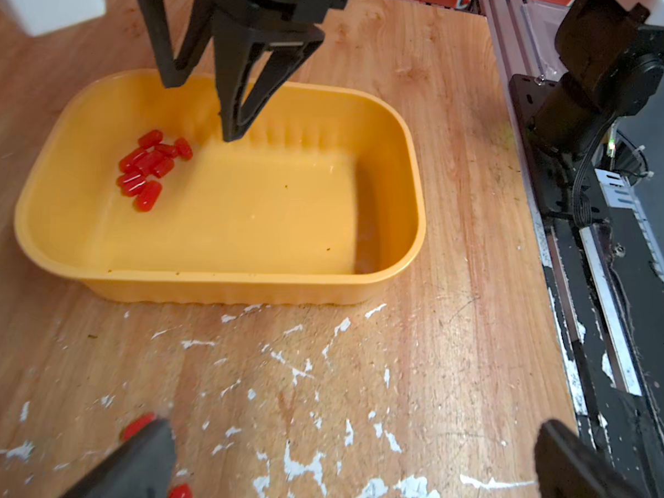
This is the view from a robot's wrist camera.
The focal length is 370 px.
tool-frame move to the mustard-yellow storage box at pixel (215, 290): 8.4 centimeters to the left, 5.0 centimeters down, 12.7 centimeters forward
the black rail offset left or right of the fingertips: 21.7 centimeters to the right
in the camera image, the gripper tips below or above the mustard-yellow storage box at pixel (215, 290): below
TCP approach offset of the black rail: 19.0 centimeters
